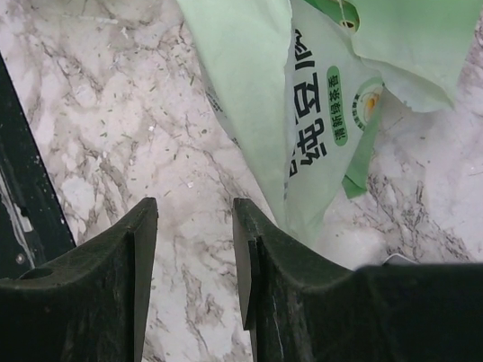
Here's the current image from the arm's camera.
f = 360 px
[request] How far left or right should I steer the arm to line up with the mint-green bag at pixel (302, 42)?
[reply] Something like 6.5 centimeters right.
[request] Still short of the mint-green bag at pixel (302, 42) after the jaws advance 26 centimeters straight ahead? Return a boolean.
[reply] False
